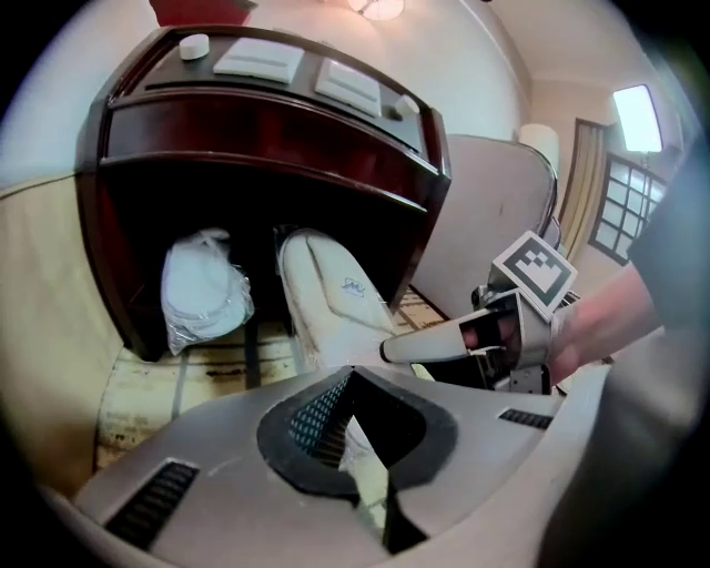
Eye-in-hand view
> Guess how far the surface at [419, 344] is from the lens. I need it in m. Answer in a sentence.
Along the camera's viewing axis, the surface at [419, 344] is 0.131 metres out.
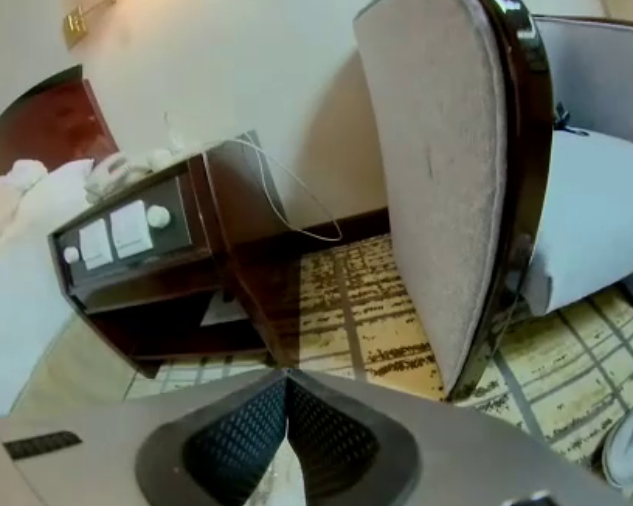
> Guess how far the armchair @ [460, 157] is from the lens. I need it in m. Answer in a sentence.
Along the camera's viewing axis, the armchair @ [460, 157] is 0.223 metres out.
